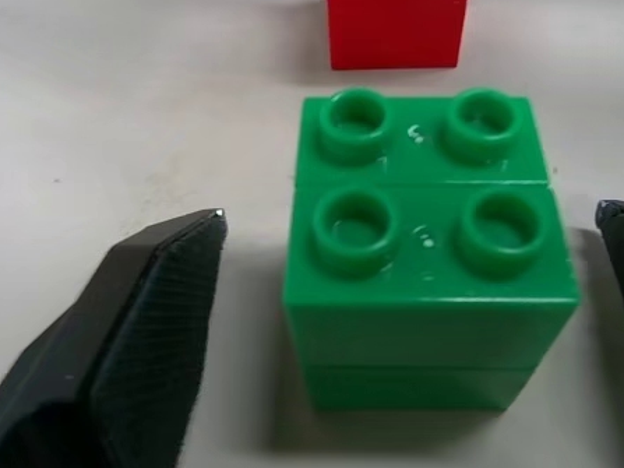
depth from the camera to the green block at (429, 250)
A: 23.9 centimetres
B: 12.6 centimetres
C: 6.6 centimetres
C

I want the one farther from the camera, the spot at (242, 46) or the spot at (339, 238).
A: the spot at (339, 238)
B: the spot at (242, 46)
B

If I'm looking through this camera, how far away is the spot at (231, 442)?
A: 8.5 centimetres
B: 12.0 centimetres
A

